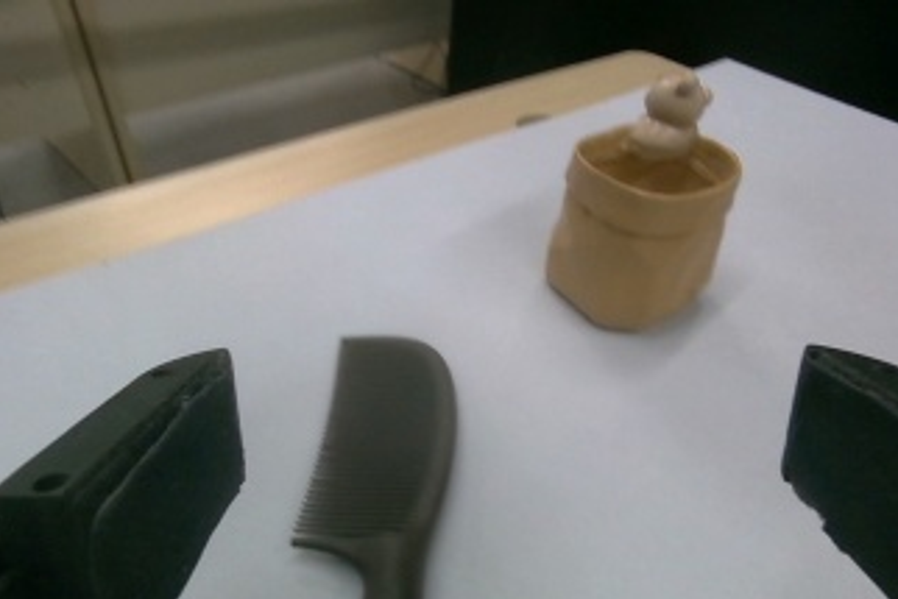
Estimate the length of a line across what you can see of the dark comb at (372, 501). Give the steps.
True span ≈ 4.7 cm
Opposite edges: (309, 490), (438, 513)
Apparent span = √((438 - 309)² + (513 - 490)²) = 131 px
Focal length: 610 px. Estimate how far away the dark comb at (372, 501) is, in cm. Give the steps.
Depth = focal length × true span / apparent span = 610 × 4.7 / 131 = 21.9 cm
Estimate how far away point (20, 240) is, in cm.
34.2
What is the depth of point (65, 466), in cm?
6.1
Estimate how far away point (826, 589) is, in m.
0.211
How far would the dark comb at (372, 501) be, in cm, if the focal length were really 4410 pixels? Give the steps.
Depth = focal length × true span / apparent span = 4410 × 4.7 / 131 = 158.2 cm
